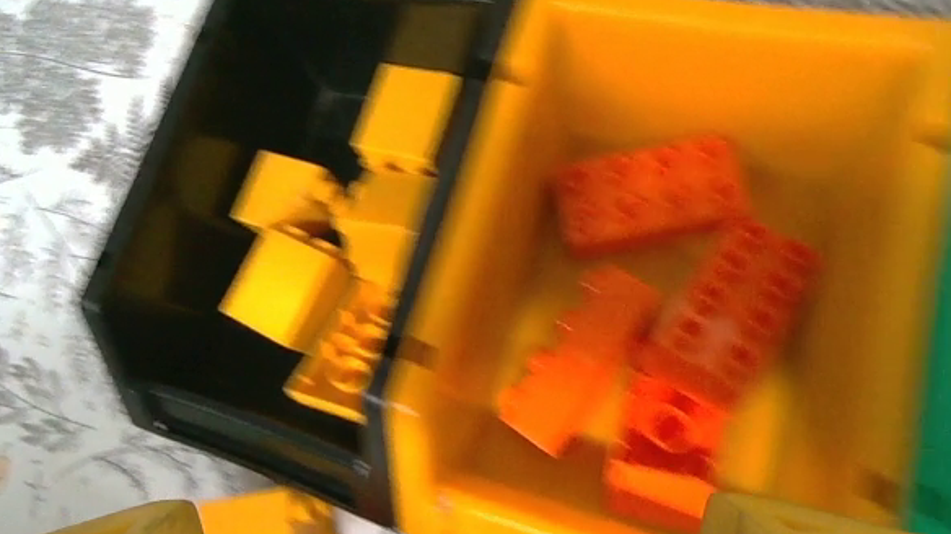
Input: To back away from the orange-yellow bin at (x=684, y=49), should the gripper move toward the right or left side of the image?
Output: left
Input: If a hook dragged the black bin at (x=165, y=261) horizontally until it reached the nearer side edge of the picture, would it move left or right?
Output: left
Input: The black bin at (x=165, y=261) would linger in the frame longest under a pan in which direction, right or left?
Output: left
